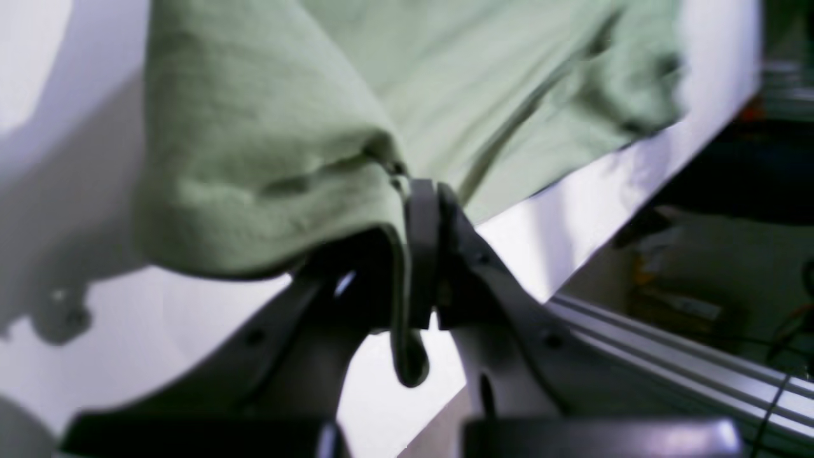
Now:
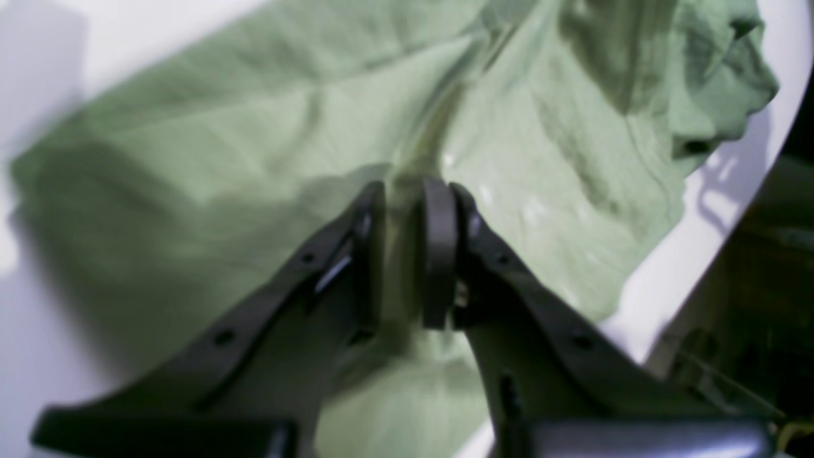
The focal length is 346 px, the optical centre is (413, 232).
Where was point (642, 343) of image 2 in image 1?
[586, 251]
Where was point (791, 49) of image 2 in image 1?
[690, 109]
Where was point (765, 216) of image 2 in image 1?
[664, 286]
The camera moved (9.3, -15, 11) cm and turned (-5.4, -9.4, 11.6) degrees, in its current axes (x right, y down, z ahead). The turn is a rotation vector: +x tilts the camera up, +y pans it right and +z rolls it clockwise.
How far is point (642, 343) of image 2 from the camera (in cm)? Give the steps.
Match in image 1: (586, 251)
Lens distortion: small
Corrected for the turn = (586, 251) rotated by (5.4, 9.4, -11.6) degrees = (662, 174)
Disparity in y = 174 − 343 = -169 px
Pixels from centre = 174 − 232 = -58 px
Depth = (focal length × move down − pixels from centre × move ahead) / disparity = (346 × (-15) − (-58) × 11) / (-169) = (-5190 − (-638)) / (-169) = -4552 / (-169) = 26.9 cm
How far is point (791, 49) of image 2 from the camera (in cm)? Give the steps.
Match in image 1: (690, 109)
Lens distortion: too large to triangulate
Estimated depth ≈ 31.5 cm
